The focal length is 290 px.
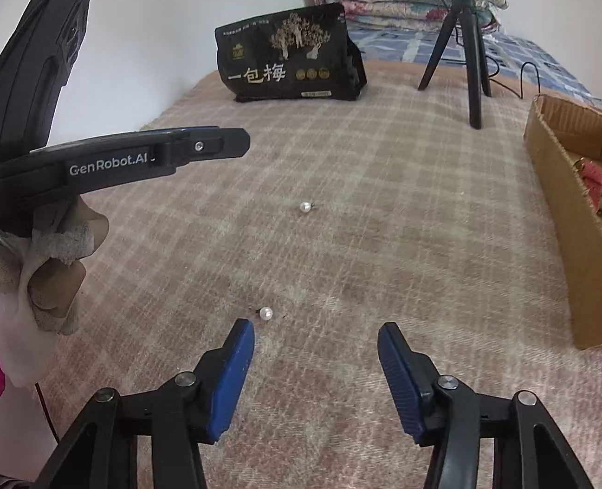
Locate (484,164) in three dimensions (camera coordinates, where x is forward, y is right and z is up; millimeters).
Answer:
(229, 178, 79)

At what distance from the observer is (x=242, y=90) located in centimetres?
43.4

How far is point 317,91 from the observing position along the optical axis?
1.240 feet

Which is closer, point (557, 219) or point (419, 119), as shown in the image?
point (557, 219)

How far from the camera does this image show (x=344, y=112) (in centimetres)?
34.3

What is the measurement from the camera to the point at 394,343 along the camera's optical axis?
0.093m

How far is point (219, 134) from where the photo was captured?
15.1 centimetres

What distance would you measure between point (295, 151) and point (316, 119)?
7.8 cm

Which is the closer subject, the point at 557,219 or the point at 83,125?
the point at 557,219

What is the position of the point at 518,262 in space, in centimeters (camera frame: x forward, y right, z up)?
(15.9, 15.3, -1.2)

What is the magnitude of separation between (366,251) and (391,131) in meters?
0.172

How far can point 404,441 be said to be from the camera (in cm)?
11.4

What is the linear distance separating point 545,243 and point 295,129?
0.969 ft

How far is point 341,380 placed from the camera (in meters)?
0.144

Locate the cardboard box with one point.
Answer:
(589, 253)

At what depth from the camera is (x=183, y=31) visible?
0.498 metres

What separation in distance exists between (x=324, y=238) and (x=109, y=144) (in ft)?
0.515

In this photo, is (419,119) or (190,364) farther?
(419,119)
